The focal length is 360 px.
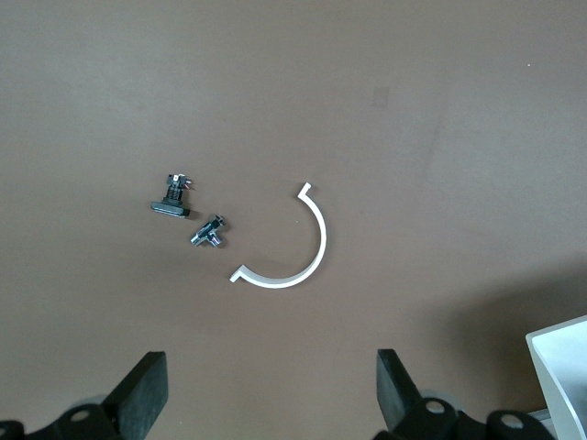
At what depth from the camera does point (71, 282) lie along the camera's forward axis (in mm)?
592

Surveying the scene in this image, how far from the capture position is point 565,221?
0.53 m

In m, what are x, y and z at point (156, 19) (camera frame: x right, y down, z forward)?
(-0.207, -0.302, 0.521)

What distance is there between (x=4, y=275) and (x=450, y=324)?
0.75m

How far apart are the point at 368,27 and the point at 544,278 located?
18.32 inches

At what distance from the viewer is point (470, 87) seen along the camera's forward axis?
0.51 m

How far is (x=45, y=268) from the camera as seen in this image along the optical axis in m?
0.59

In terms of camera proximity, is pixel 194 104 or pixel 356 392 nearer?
pixel 194 104

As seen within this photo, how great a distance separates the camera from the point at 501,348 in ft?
1.87

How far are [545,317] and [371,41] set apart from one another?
0.50 metres

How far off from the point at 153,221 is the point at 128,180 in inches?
2.96

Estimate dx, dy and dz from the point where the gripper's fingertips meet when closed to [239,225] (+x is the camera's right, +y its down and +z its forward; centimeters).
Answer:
(-7.9, -6.1, 39.8)

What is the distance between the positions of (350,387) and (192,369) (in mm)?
271

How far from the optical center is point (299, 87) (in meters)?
0.53

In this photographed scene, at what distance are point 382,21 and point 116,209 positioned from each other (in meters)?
0.49

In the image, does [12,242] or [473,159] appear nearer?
[473,159]

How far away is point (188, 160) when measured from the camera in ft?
1.81

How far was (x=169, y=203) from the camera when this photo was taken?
0.54m

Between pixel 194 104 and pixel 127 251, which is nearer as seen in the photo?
pixel 194 104

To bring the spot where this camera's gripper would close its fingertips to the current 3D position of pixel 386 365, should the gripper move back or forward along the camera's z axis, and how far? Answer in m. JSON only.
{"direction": "back", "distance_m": 0.031}

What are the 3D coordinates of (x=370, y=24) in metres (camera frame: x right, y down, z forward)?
(0.106, -0.287, 0.507)

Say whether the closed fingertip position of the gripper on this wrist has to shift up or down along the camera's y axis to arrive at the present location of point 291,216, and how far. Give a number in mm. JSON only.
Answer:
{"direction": "up", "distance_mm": 73}

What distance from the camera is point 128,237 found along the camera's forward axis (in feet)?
1.89

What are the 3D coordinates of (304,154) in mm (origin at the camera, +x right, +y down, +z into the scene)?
(12, -106, 540)

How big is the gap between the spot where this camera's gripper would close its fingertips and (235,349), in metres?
0.47
